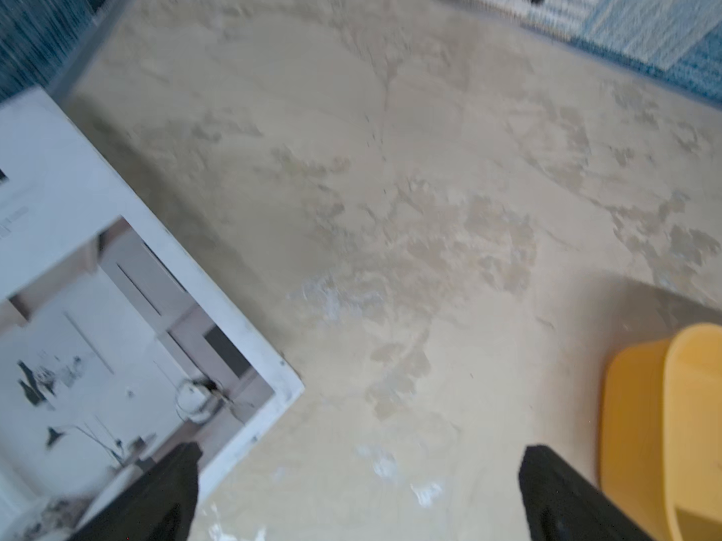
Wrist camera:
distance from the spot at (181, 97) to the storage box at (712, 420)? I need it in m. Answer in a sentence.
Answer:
I'd say 0.538 m.
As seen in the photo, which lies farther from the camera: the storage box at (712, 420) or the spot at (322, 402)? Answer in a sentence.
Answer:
The storage box at (712, 420) is further.
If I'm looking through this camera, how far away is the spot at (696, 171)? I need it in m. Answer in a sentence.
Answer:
The spot at (696, 171) sits about 0.373 m away.
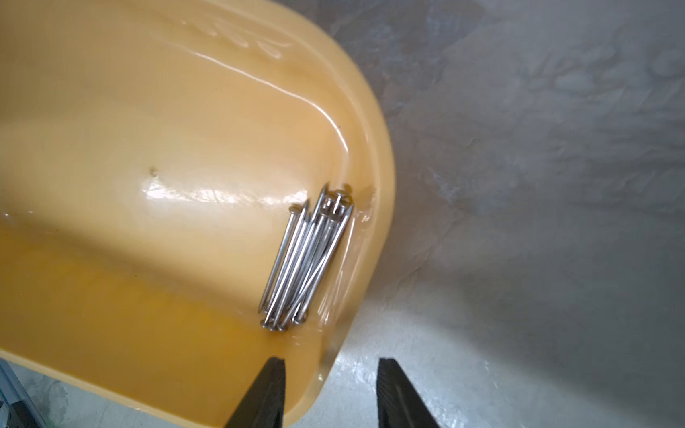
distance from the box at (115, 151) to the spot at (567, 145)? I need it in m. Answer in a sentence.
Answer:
I'd say 0.223 m.
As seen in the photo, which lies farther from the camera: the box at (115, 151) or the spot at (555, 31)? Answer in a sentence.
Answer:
The box at (115, 151) is further.
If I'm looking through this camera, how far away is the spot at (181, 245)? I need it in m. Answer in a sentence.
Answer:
The spot at (181, 245) sits about 0.155 m away.
